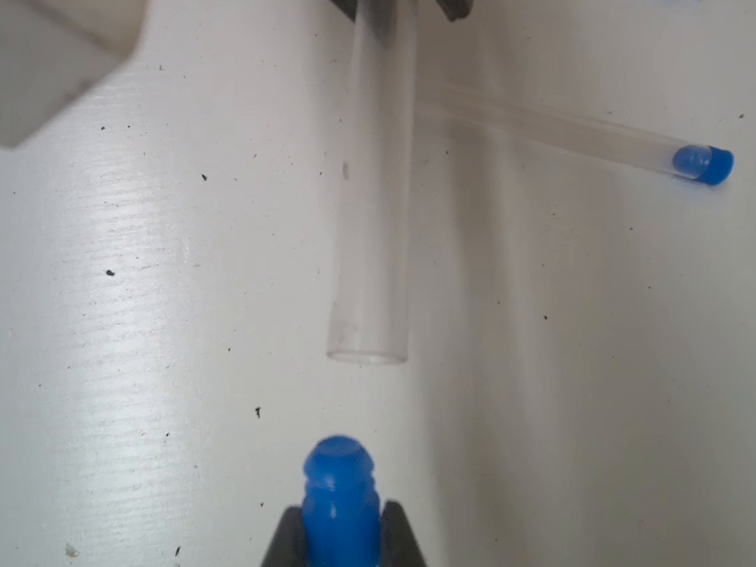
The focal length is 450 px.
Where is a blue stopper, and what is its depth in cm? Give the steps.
Position in the image: (338, 475)
Edges: (301, 509), (381, 509)
Size in the image = 381 - 301 = 80 px
Real size ≈ 1.6 cm
Depth = focal length × real size / size in the image = 450 × 1.6 / 80 = 9.0 cm
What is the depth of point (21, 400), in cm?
19.8
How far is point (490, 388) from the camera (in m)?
0.210
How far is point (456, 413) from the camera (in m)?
0.207
